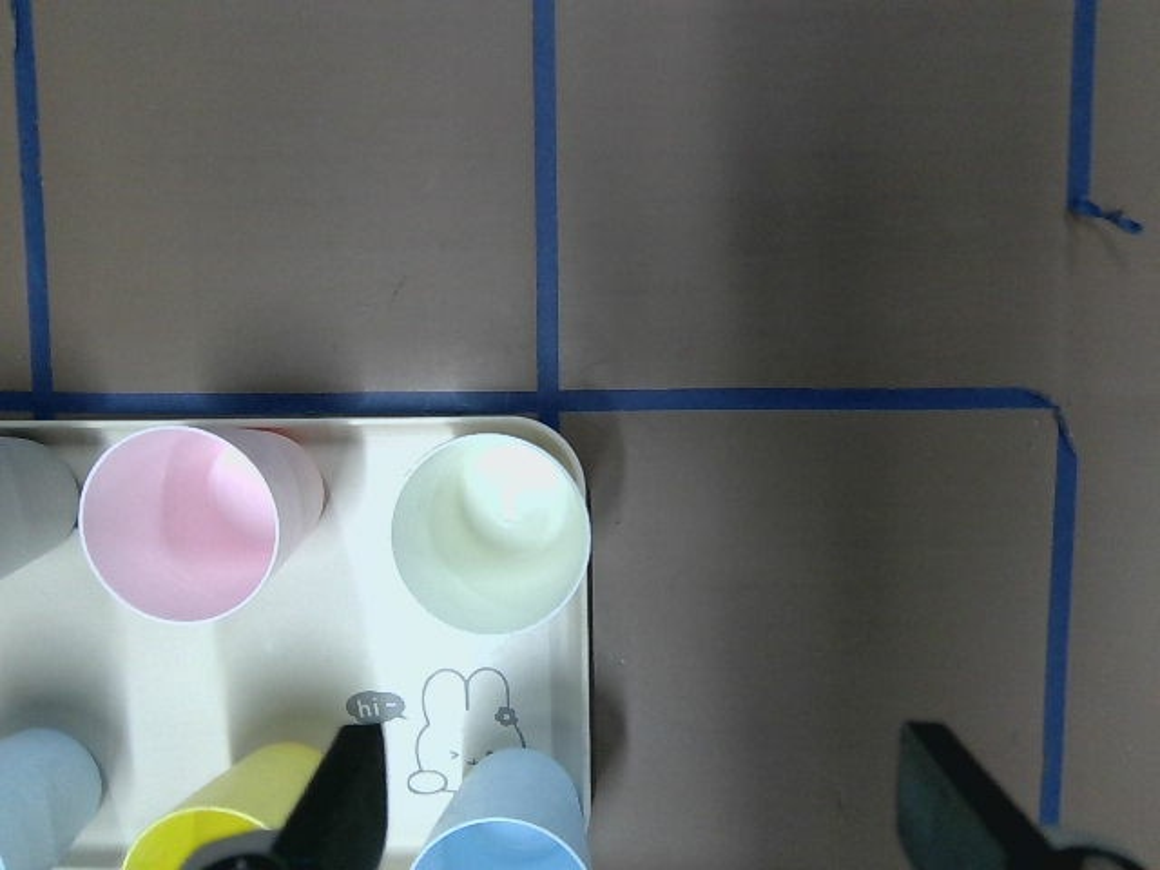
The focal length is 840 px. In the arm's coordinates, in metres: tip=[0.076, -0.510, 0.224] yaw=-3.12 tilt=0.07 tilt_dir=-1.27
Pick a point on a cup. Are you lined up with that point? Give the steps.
Cup: pixel (194, 515)
Where the gripper would land: (625, 537)
Gap right in the image ≈ -0.190 m
Gap up in the image ≈ 0.018 m
Image right, in the arm's axes = (cos(yaw), sin(yaw)) = (cos(-3.12), sin(-3.12)) = (-1.000, -0.022)
Image up, in the arm's axes = (-sin(yaw), cos(yaw)) = (0.022, -1.000)
Move = gap right × image right + gap up × image up = -0.190 × (-1.000, -0.022) + 0.018 × (0.022, -1.000) = (0.190, -0.014) m
Target = tip + move = (0.076, -0.510) + (0.190, -0.014) = (0.266, -0.524) m
Distance to move = √(0.190² + (-0.014)²) = 0.191 m
Lined up (within 0.02 m)? 0.191 ≥ 0.02, so no
